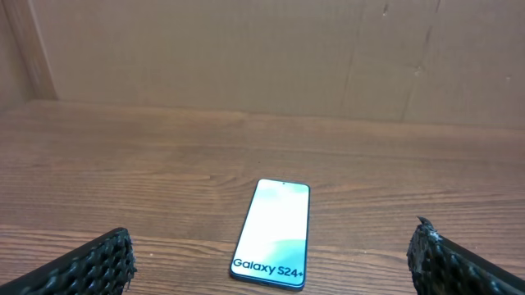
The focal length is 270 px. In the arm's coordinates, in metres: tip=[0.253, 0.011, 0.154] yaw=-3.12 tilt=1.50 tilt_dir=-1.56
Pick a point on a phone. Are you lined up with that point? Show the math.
Phone: at (268, 260)
Spot straight below the gripper: below the image
Offset right in the image: about 0.017 m
Offset up in the image: about 0.111 m
Image right, in the arm's axes = (cos(yaw), sin(yaw)) = (cos(-3.12), sin(-3.12)) = (-1.000, -0.022)
Image up, in the arm's axes = (-sin(yaw), cos(yaw)) = (0.022, -1.000)
Move = offset right * image right + offset up * image up = 0.017 * (-1.000, -0.022) + 0.111 * (0.022, -1.000) = (-0.015, -0.111) m
New position = tip + move = (0.253, 0.011) + (-0.015, -0.111) = (0.238, -0.100) m
Length of the move = sqrt((-0.015)^2 + (-0.111)^2) = 0.112 m
Lined up (within 0.02 m)? 0.112 >= 0.02, so no
